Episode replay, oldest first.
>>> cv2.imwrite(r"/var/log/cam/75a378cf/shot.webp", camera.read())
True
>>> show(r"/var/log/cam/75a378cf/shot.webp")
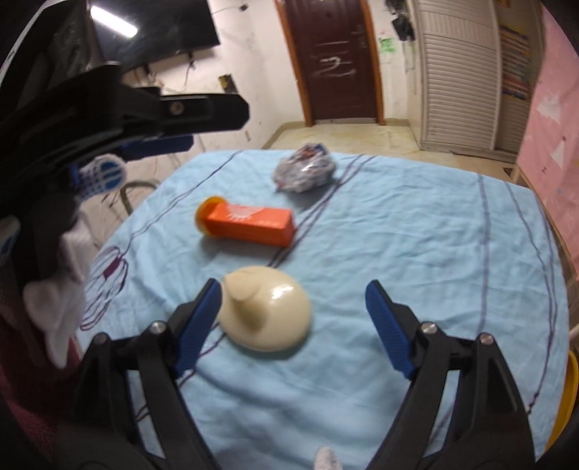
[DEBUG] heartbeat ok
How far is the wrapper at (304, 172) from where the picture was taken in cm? It's 22.9 centimeters away.
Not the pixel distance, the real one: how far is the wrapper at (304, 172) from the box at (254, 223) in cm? I'd say 8.2 centimeters.
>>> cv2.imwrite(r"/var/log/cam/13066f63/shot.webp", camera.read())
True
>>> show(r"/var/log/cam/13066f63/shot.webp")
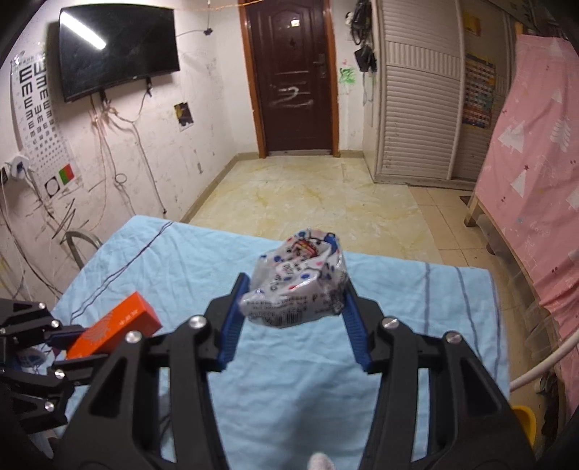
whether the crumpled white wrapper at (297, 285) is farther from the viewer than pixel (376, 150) No
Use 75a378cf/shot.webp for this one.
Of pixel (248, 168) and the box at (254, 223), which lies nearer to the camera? The box at (254, 223) is in front.
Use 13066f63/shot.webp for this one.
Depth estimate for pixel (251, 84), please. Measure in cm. Looks like 195.1 centimeters.
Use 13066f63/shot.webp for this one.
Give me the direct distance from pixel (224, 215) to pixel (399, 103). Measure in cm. My estimate is 163.7 centimeters.
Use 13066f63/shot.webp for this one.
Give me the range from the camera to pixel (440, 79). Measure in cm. 115.3 centimeters.
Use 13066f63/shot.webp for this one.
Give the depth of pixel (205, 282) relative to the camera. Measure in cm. Somewhere near 23.1 centimeters.
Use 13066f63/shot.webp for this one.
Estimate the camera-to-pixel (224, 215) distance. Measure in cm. It's 168.3 centimeters away.
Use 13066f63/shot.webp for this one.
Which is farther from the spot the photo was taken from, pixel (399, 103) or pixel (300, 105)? The farther one is pixel (300, 105).
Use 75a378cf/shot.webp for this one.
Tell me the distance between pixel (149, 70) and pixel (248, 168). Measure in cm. Best guess: 114.5 centimeters.
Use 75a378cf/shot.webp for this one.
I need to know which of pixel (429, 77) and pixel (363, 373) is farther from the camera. pixel (429, 77)
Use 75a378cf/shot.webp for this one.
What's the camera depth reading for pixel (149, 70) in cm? Depth: 77.9 centimeters.
